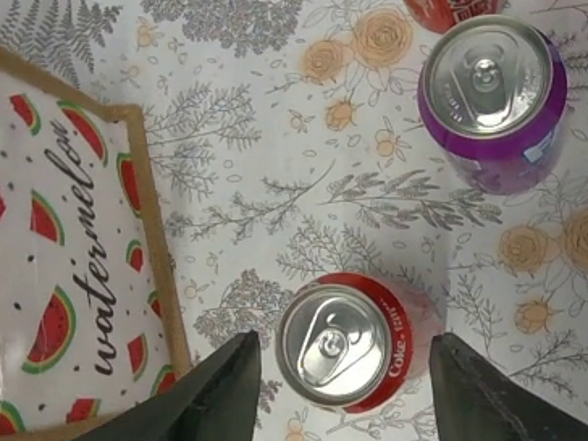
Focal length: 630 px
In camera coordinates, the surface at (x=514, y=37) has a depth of 10 inches.
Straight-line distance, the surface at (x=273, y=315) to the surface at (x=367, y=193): 4 inches.
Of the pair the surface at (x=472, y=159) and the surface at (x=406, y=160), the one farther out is the surface at (x=406, y=160).
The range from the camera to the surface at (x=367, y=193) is 16 inches.
